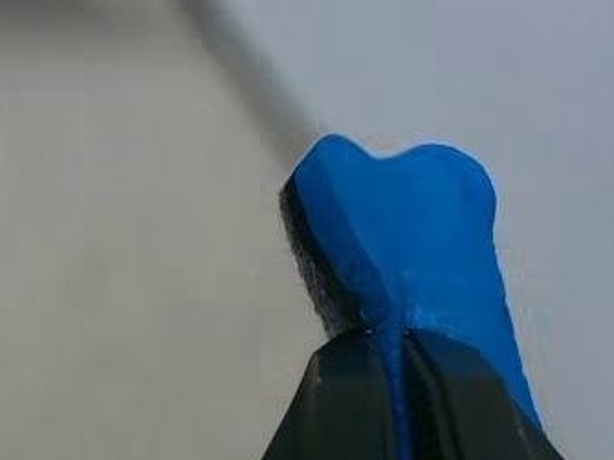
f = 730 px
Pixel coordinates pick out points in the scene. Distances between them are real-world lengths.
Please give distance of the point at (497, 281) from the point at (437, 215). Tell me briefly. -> Around 1.4 centimeters.
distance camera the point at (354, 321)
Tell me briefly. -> Looks like 10.5 centimeters.
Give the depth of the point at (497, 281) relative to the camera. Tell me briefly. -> About 11.5 centimeters.
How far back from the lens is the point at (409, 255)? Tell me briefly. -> Approximately 10.9 centimeters.
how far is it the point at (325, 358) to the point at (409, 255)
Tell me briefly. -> Close to 2.9 centimeters.
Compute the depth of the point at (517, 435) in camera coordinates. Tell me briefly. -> 7.1 centimeters from the camera.
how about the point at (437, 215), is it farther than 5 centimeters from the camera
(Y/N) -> Y.
